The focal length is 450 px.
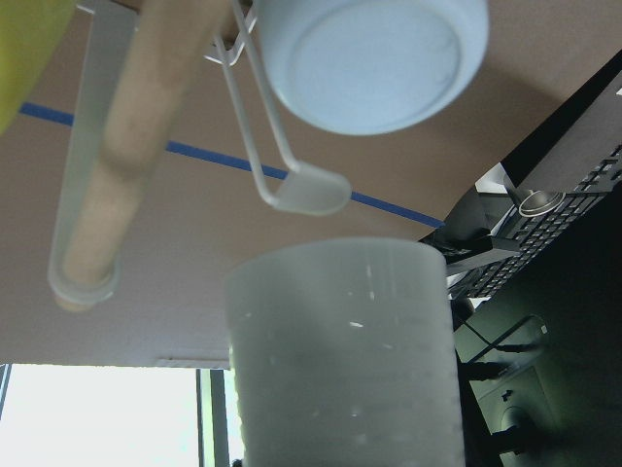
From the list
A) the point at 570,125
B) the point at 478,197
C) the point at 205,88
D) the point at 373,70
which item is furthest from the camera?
the point at 478,197

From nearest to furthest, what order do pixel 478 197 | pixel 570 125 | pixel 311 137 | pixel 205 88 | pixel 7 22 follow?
pixel 7 22
pixel 205 88
pixel 311 137
pixel 570 125
pixel 478 197

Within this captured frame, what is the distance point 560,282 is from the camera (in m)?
0.461

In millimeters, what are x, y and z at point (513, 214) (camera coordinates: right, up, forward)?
(289, 25, 645)

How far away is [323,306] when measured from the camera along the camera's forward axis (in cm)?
10.6

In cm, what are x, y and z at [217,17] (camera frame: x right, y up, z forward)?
(-1.7, 3.9, 8.1)

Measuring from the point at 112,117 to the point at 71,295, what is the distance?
6.5 centimetres

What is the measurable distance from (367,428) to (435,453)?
1.9 cm

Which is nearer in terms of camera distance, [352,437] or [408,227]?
[352,437]

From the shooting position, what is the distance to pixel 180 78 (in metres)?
0.088

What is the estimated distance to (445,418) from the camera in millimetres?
110

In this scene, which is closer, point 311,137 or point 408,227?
point 311,137

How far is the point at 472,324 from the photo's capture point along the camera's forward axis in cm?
59.7

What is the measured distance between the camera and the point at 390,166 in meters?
0.380

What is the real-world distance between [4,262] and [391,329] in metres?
0.405

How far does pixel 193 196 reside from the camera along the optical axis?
1.203ft

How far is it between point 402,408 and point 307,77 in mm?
84

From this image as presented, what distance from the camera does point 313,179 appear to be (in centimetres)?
14.6

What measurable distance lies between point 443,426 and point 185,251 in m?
0.352

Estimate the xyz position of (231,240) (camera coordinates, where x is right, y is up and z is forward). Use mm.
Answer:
(-76, -8, 424)

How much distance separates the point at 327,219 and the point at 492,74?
0.602 ft

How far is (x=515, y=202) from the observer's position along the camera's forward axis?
1.844ft

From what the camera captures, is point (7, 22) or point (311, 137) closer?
point (7, 22)
